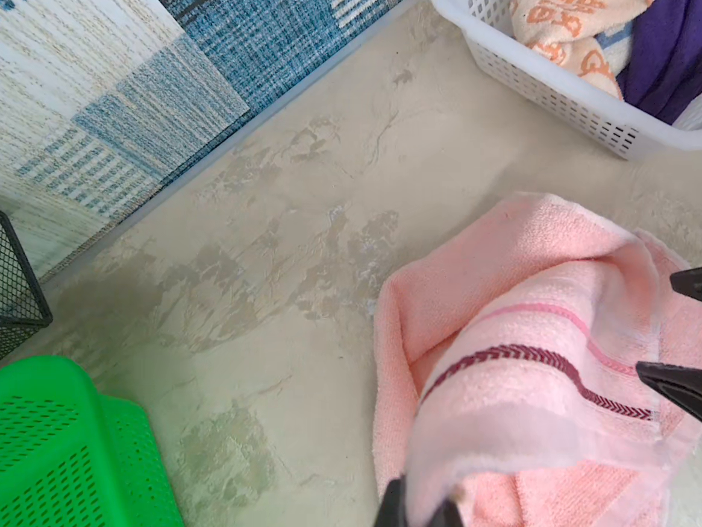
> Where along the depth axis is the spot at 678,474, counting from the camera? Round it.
28cm
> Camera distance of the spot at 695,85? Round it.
29cm
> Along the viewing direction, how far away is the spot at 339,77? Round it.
46cm
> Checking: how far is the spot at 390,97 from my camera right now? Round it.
43cm
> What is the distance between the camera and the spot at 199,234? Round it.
46cm
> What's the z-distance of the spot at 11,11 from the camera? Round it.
33cm
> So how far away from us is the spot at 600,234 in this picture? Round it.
26cm
